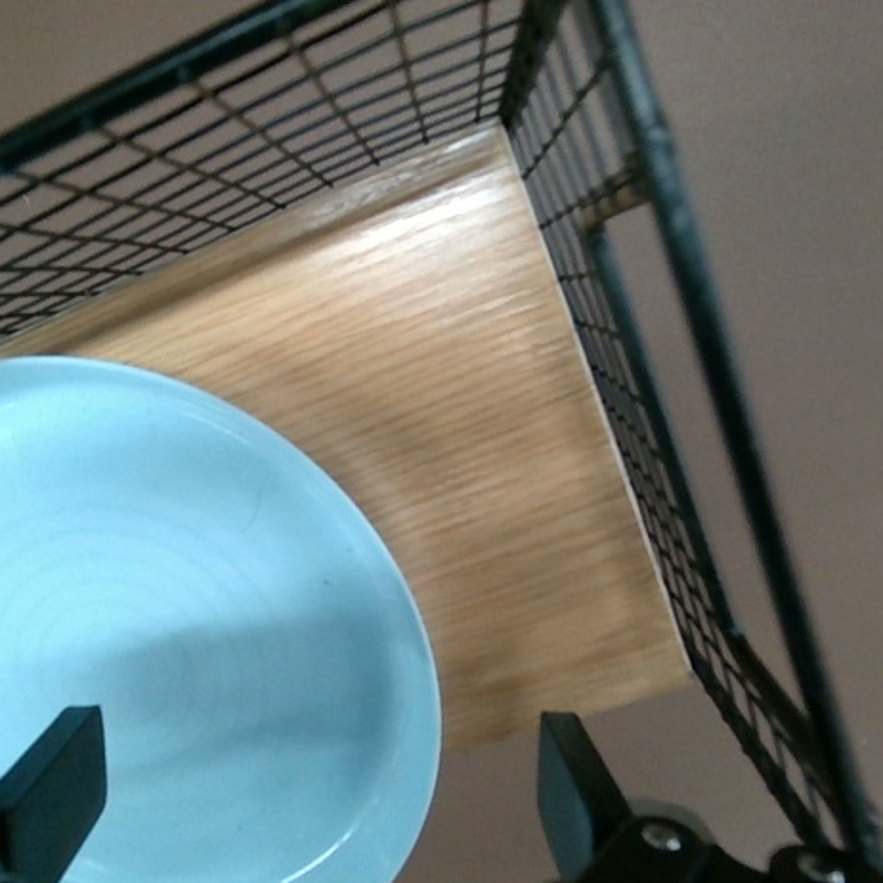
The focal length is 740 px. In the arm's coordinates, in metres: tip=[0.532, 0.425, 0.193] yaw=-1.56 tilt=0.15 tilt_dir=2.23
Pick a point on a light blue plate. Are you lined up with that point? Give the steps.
Light blue plate: pixel (35, 536)
Going straight down, the gripper lands at: (351, 656)
Offset right in the image ≈ -0.087 m
Offset up in the image ≈ 0.032 m
Image right, in the arm's axes = (cos(yaw), sin(yaw)) = (cos(-1.56), sin(-1.56)) = (0.011, -1.000)
Image up, in the arm's axes = (-sin(yaw), cos(yaw)) = (1.000, 0.011)
Move = offset right × image right + offset up × image up = -0.087 × (0.011, -1.000) + 0.032 × (1.000, 0.011) = (0.031, 0.087) m
New position = tip + move = (0.532, 0.425) + (0.031, 0.087) = (0.563, 0.512) m
Distance to move = √(0.031² + 0.087²) = 0.092 m
Lined up (within 0.02 m)? 0.092 ≥ 0.02, so no
